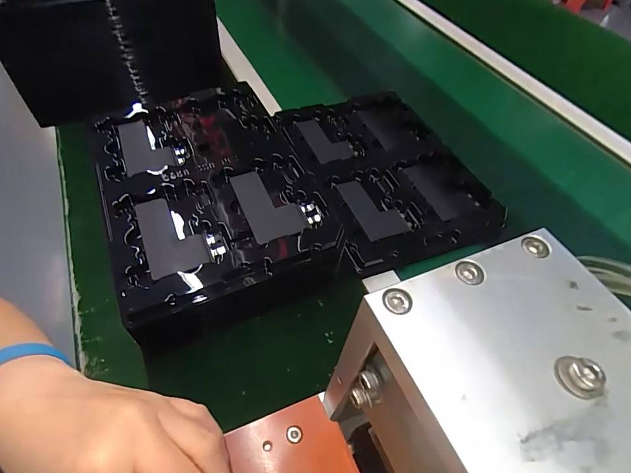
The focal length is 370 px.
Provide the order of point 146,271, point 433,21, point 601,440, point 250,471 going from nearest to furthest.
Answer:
point 601,440, point 250,471, point 146,271, point 433,21

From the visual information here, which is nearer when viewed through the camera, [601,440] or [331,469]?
[601,440]

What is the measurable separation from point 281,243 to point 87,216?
0.842ft

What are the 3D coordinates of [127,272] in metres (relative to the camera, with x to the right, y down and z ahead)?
(-0.165, 0.031, 0.308)

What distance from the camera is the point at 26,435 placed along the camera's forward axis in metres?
0.172

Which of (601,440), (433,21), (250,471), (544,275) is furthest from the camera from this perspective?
(433,21)

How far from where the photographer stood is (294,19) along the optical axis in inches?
42.57

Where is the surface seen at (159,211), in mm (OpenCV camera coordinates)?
(-158, -26, 358)

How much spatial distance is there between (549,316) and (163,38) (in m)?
0.662

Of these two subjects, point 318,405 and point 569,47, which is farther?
point 569,47

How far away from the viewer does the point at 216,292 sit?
1.022 ft

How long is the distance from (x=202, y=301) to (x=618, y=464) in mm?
267

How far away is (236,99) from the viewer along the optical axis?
485mm

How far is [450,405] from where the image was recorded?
109 millimetres

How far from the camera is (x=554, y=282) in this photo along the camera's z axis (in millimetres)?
138

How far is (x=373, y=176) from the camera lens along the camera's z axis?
50.0 cm

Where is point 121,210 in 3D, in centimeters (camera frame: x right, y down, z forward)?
(-19.7, -2.6, 35.5)

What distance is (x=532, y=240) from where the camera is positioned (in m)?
0.150

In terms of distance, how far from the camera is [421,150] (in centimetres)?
53.4

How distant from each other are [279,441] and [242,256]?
6.25 inches

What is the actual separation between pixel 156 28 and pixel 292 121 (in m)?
0.269

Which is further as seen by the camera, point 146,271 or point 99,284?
point 99,284

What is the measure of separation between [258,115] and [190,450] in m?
0.368
